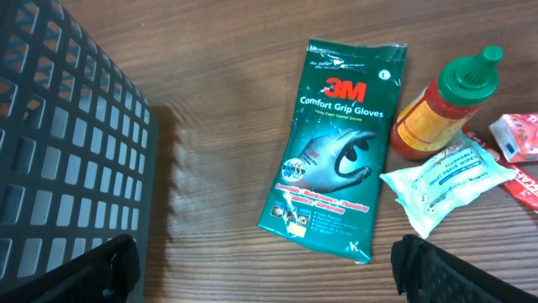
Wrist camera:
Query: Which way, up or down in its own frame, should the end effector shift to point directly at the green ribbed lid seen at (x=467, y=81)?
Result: Up.
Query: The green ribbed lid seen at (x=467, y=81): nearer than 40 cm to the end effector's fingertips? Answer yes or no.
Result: Yes.
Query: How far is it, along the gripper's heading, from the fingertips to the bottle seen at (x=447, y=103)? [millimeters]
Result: 156 mm.
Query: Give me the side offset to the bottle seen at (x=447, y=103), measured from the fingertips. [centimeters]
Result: 15 cm to the right.
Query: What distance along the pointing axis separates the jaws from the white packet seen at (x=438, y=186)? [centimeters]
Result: 19 cm.
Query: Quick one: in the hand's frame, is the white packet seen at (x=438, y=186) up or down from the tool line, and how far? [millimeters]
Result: 96 mm down.
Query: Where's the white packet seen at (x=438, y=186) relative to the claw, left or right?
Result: Right.
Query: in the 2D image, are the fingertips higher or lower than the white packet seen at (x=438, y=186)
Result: Lower.
